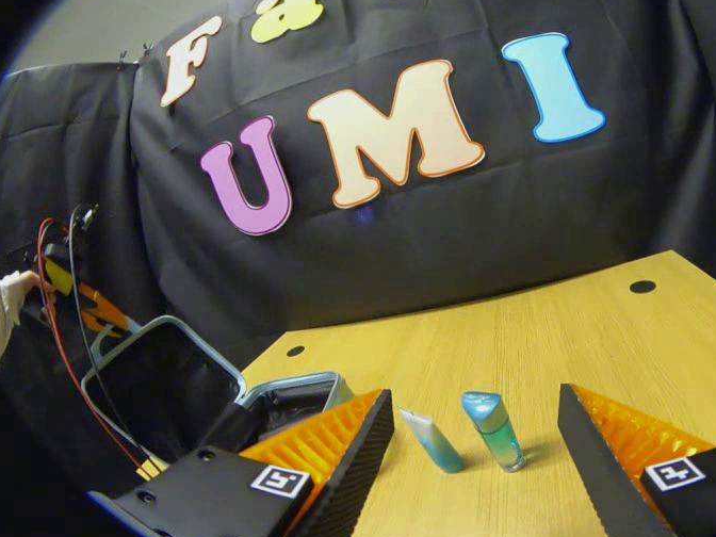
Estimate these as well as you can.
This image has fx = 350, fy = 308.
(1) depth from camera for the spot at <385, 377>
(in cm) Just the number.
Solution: 63.9
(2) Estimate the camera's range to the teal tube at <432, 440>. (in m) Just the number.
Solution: 0.312
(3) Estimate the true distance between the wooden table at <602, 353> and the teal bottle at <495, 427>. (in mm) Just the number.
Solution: 276
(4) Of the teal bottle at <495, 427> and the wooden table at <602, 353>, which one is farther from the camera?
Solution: wooden table
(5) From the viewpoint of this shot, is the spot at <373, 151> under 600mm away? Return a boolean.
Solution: False
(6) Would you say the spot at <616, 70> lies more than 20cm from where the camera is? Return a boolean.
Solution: True
